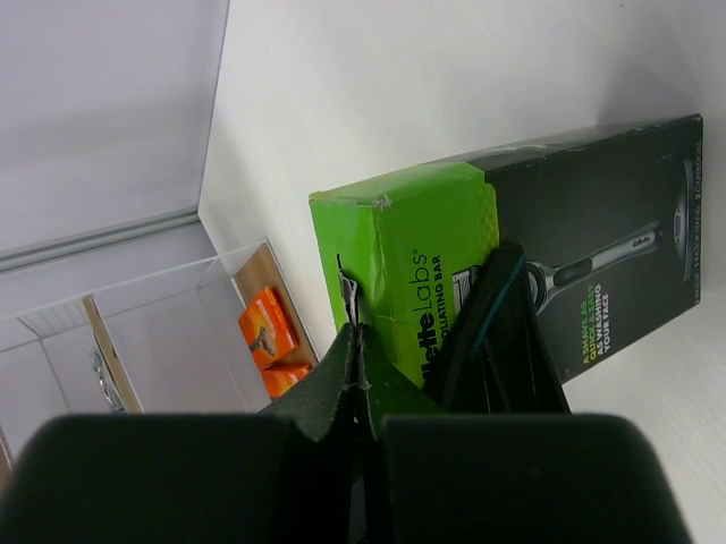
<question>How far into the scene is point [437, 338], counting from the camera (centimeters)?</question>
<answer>14.7 centimeters</answer>
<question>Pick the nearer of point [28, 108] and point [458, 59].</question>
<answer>Point [458, 59]</answer>
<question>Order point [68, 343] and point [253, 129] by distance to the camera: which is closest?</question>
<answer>Point [253, 129]</answer>
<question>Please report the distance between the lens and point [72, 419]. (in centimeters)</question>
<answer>3.4 centimeters</answer>
